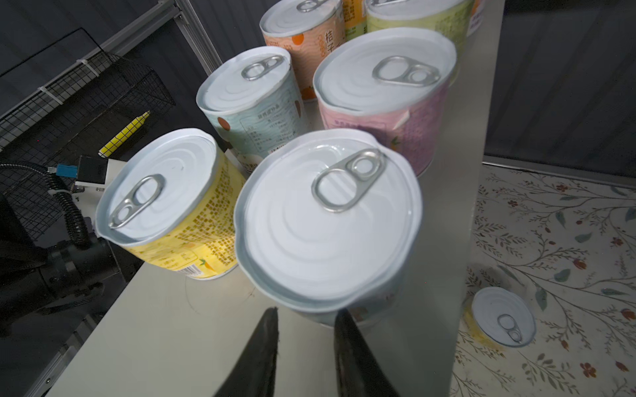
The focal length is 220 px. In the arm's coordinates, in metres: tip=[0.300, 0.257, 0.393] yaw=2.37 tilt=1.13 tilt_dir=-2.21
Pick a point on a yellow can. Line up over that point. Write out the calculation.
Yellow can: at (166, 203)
Spot straight below the gripper: (303, 320)
Offset right in the picture ~ -0.067 m
Offset up in the picture ~ 0.050 m
Picture right, in the arm's axes = (cos(yaw), sin(yaw)) = (cos(2.37), sin(2.37)) = (-0.717, 0.697)
Picture up, in the arm's axes = (-sin(yaw), cos(yaw)) = (-0.697, -0.717)
Move = offset right * picture right + offset up * picture up = -0.067 * (-0.717, 0.697) + 0.050 * (-0.697, -0.717) = (0.013, -0.083) m
New position = tip + move = (0.300, 0.257) + (0.013, -0.083) = (0.313, 0.174) m
Distance to move = sqrt(0.013**2 + (-0.083)**2) = 0.084 m
Lined up before moving (within 0.02 m)? 0.084 >= 0.02, so no
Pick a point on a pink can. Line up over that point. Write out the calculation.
Pink can: at (381, 80)
Spot straight below the gripper: (303, 320)
Offset right in the picture ~ 0.052 m
Offset up in the picture ~ 0.098 m
Picture right, in the arm's axes = (cos(yaw), sin(yaw)) = (cos(2.37), sin(2.37)) = (-0.717, 0.697)
Picture up, in the arm's axes = (-sin(yaw), cos(yaw)) = (-0.697, -0.717)
Move = offset right * picture right + offset up * picture up = 0.052 * (-0.717, 0.697) + 0.098 * (-0.697, -0.717) = (-0.106, -0.034) m
New position = tip + move = (0.300, 0.257) + (-0.106, -0.034) = (0.194, 0.223) m
Distance to move = sqrt((-0.106)**2 + (-0.034)**2) = 0.111 m
Lined up before moving (within 0.02 m)? 0.111 >= 0.02, so no
